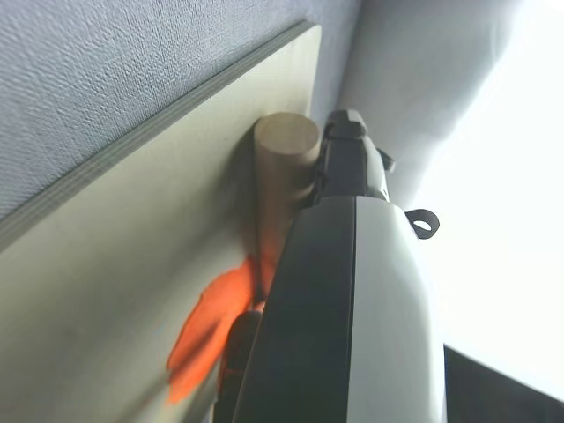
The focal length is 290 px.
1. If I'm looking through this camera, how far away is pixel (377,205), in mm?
74
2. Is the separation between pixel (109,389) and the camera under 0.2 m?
Yep
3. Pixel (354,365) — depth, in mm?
51
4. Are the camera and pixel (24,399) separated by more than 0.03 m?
Yep
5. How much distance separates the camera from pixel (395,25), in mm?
194
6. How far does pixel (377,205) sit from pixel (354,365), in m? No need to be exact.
0.04
